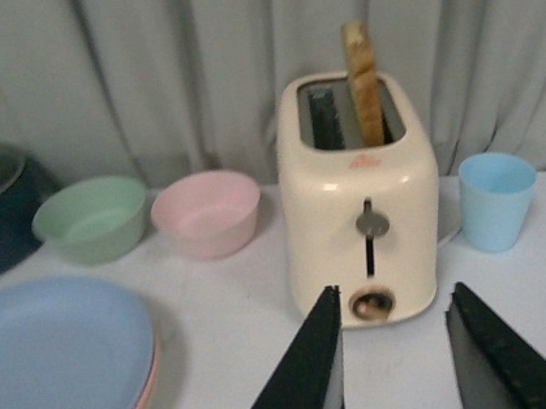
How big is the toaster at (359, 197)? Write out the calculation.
Physical size ~ 22.1 cm
Edges: (349, 92), (373, 324)
Size in pixels = sqrt((373 - 349)**2 + (324 - 92)**2) = 233 px
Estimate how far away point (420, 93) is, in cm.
55.3
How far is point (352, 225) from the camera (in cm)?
39.5
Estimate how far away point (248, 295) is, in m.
0.511
